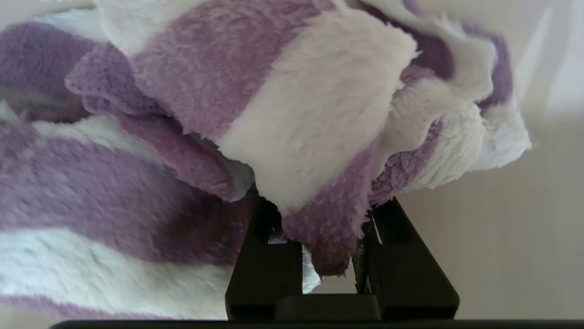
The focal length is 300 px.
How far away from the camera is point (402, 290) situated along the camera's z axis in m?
0.072
